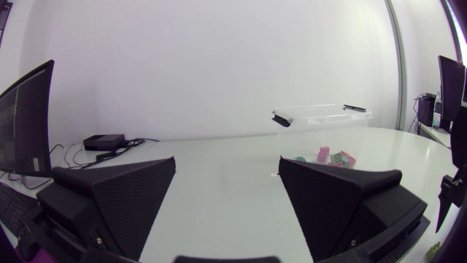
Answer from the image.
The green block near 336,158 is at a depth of 371 millimeters.
